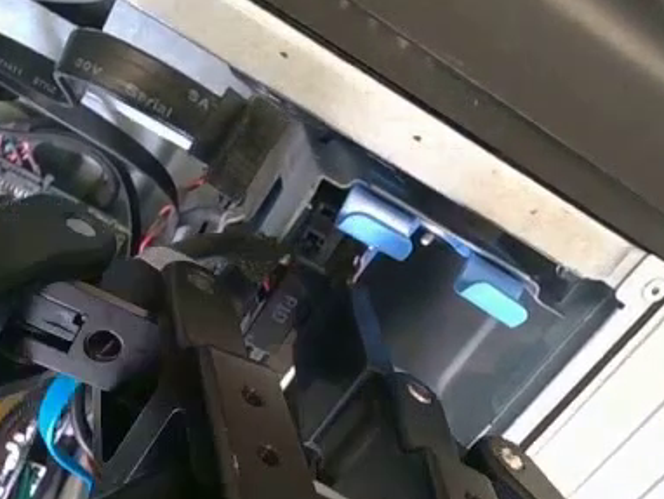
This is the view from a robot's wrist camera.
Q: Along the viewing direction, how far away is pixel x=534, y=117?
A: 5.0 in.
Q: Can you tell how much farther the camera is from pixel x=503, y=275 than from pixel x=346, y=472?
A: 1.6 in.
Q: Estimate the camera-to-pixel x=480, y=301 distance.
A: 6.0 in.
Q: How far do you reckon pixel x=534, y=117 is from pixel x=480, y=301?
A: 1.7 in.
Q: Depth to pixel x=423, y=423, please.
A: 4.4 in.
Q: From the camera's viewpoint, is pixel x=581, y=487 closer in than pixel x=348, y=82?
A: No.
